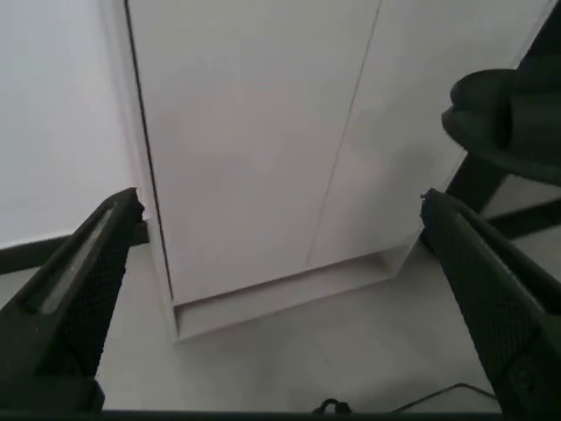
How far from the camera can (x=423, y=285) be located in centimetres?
81.2

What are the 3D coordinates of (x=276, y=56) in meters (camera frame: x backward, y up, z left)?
(-0.340, 0.136, 0.005)

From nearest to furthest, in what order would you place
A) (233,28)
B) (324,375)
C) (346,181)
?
(233,28) → (346,181) → (324,375)

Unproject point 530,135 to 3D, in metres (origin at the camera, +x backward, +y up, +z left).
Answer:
(-0.228, 0.043, -0.141)

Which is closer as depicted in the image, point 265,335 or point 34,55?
point 34,55

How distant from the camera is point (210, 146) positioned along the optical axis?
0.370m

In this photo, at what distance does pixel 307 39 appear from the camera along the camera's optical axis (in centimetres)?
34.4

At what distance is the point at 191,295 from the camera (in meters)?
0.536

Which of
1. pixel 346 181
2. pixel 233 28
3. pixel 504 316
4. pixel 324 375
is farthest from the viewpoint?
pixel 324 375

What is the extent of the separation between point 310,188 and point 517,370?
0.406m

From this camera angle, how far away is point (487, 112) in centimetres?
26.0

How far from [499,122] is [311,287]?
1.795 feet

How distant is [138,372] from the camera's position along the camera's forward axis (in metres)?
0.608

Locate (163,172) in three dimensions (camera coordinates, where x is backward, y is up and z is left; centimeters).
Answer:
(-36.3, 3.7, 11.4)

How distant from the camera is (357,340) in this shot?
0.710 meters

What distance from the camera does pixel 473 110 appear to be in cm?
27.0

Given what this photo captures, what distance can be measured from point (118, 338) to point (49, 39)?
1.546 feet

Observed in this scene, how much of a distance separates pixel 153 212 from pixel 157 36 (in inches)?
6.98

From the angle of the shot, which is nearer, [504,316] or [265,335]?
[504,316]

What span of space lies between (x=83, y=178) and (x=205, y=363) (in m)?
0.368

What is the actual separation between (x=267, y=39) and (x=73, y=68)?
312 millimetres

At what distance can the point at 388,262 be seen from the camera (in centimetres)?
77.3
